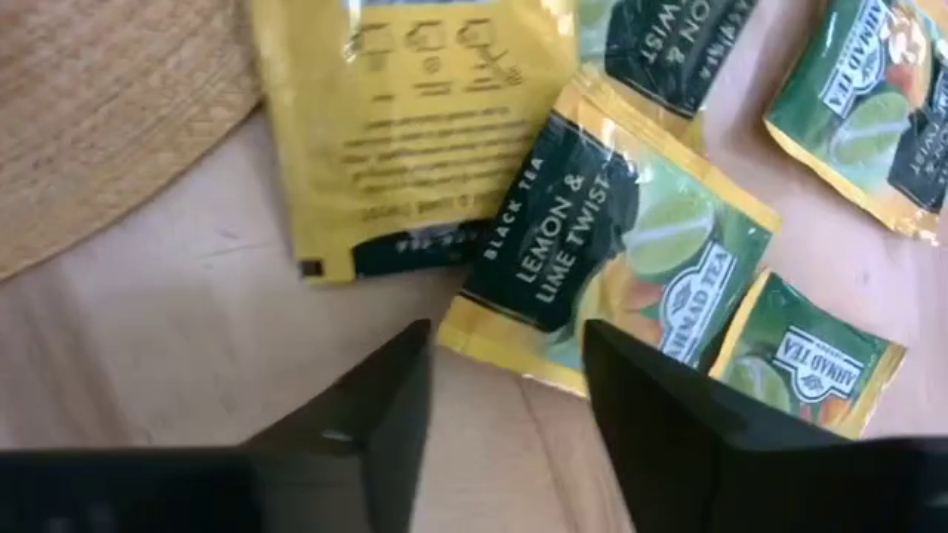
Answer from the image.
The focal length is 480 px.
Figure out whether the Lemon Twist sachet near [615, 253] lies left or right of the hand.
right
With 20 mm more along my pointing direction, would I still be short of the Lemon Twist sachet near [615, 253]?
nope
